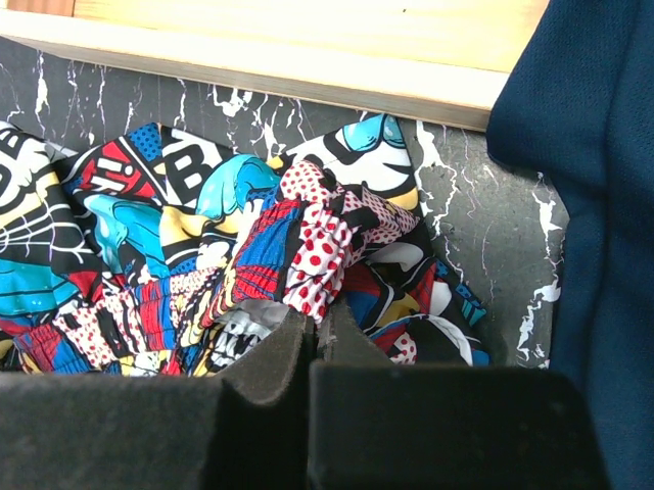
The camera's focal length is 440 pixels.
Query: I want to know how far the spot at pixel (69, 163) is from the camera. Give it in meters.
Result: 0.317
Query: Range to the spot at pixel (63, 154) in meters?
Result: 0.355
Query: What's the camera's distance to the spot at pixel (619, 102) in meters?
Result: 0.158
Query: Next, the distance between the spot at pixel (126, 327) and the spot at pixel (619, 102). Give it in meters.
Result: 0.281
